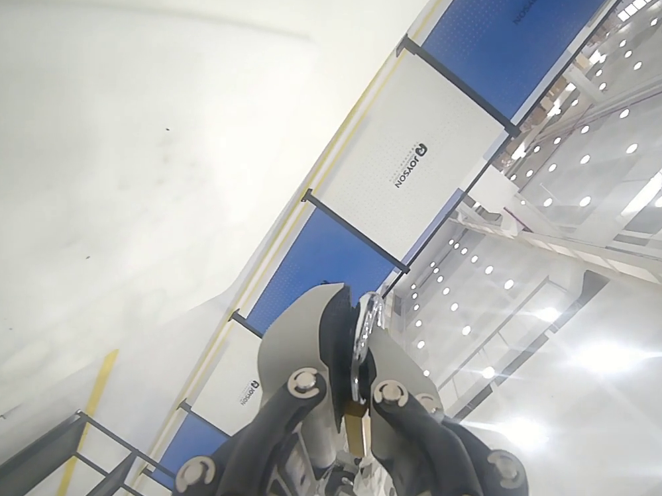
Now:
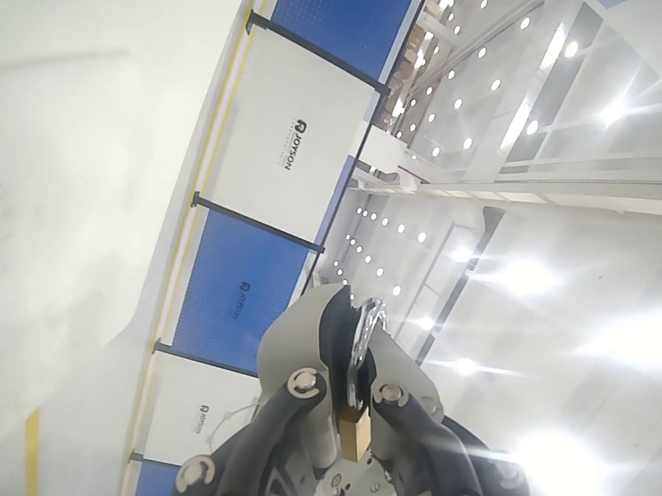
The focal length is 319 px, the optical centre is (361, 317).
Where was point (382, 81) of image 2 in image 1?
[514, 123]
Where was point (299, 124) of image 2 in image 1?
[420, 147]
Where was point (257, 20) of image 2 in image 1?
[408, 44]
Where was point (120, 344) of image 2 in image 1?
[204, 304]
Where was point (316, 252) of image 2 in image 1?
[400, 271]
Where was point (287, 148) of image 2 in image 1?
[403, 168]
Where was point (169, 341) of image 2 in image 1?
[245, 314]
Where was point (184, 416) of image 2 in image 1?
[235, 386]
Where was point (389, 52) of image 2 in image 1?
[529, 96]
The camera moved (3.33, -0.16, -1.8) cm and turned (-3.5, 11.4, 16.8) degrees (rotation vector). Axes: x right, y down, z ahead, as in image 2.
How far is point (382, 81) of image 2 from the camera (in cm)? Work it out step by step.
Match in image 1: (514, 123)
Lens distortion: too large to triangulate
Estimated depth ~ 252.3 cm
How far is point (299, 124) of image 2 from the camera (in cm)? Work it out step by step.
Match in image 1: (420, 147)
Lens distortion: small
With the camera's turn undone = (420, 147) rotated by (3.5, -11.4, -16.8) degrees = (302, 121)
Parallax in x = 302 - 299 = 3 px, too small to triangulate
Estimated depth ~ 259.3 cm
